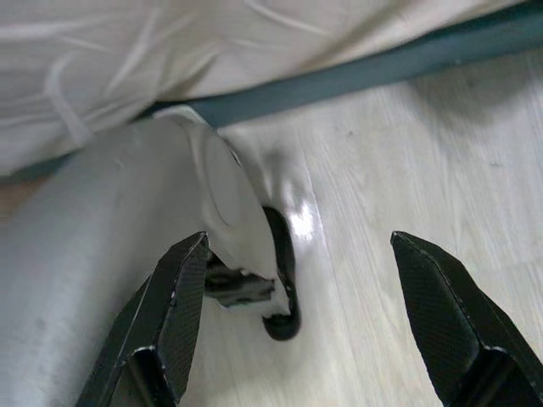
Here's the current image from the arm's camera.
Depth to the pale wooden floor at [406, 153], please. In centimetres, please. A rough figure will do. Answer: 53
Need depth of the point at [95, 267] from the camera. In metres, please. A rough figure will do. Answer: 0.11
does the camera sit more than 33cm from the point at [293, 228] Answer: yep
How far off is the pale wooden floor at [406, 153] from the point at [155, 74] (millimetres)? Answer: 421
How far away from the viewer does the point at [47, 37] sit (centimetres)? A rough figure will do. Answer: 17
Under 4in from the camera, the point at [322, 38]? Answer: nope
